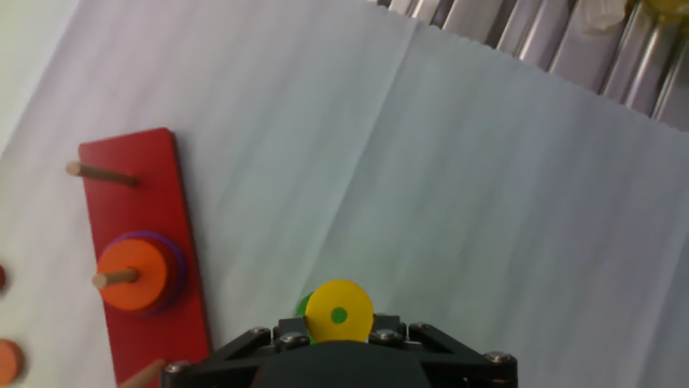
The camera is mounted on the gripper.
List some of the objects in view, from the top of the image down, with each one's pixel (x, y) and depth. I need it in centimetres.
- red wooden peg board: [157, 204]; 30.5 cm
- purple disc: [177, 252]; 29.5 cm
- orange disc: [154, 264]; 27.6 cm
- orange disc: [11, 355]; 30.3 cm

